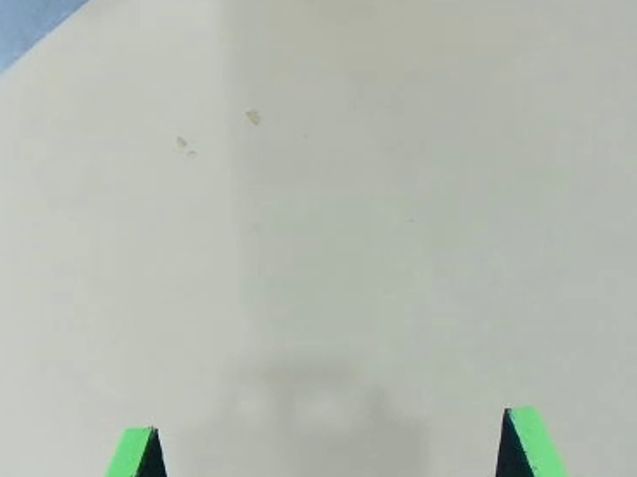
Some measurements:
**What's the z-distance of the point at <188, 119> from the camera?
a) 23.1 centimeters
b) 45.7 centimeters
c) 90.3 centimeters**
b) 45.7 centimeters

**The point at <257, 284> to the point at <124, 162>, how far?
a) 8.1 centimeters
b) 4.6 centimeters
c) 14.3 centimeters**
c) 14.3 centimeters

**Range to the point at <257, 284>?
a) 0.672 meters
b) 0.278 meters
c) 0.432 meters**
c) 0.432 meters

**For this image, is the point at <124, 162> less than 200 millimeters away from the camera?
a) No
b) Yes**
a) No

